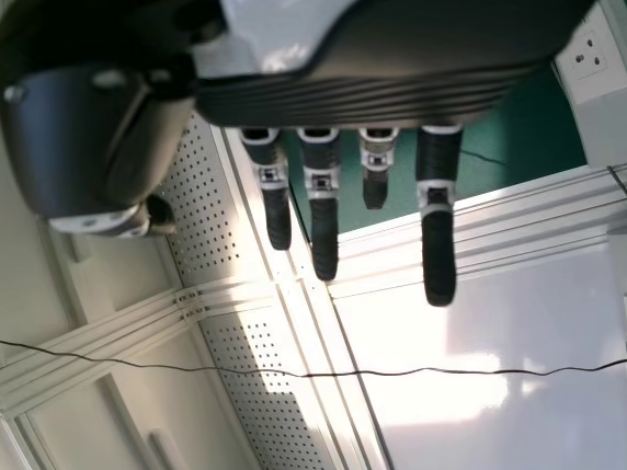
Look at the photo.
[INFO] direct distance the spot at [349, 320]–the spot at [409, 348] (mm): 122
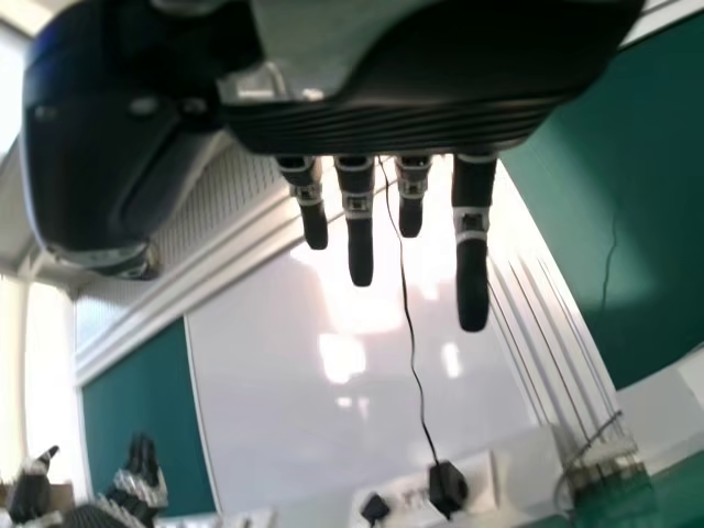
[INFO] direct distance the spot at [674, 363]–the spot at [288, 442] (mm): 662
